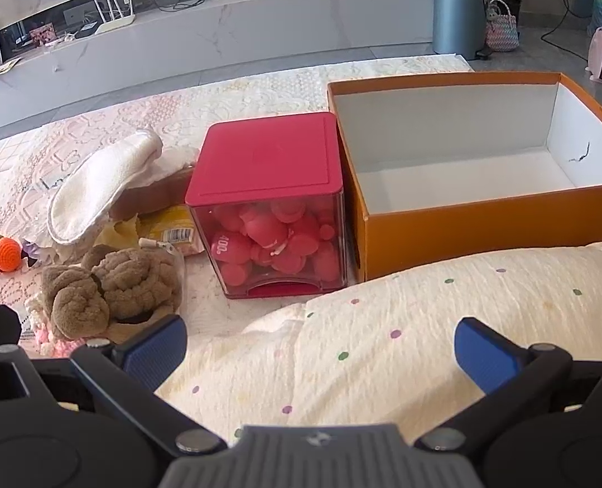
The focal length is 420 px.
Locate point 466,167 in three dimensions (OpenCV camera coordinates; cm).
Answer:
(19.5, -9.0, 46.4)

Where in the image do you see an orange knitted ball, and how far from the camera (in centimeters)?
[6,253], 41.9 centimeters

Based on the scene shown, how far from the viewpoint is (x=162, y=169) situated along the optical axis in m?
0.418

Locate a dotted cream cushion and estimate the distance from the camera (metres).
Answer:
(440, 319), 0.188 metres

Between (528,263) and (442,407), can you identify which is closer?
(442,407)

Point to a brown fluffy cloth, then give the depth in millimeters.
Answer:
(116, 287), 324 millimeters

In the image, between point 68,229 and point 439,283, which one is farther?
point 68,229

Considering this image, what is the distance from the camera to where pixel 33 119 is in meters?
1.760

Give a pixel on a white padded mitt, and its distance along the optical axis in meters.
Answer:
(97, 188), 0.390 meters

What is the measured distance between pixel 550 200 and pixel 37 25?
7.954 ft

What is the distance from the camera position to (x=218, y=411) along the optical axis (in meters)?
0.207

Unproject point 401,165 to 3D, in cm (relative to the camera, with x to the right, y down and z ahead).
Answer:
(11.8, -9.1, 47.6)

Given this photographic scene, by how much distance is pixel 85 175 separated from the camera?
0.424 metres

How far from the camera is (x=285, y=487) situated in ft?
0.160

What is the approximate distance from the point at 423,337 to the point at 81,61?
2.027 metres

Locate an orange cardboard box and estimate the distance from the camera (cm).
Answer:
[506, 218], 27.5 cm

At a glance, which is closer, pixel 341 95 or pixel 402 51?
pixel 341 95

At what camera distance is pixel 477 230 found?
0.923ft

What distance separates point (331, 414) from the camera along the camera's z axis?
175 mm

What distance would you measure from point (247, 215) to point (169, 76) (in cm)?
172.9

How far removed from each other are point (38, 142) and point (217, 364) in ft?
2.209

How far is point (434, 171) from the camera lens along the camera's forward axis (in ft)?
1.524
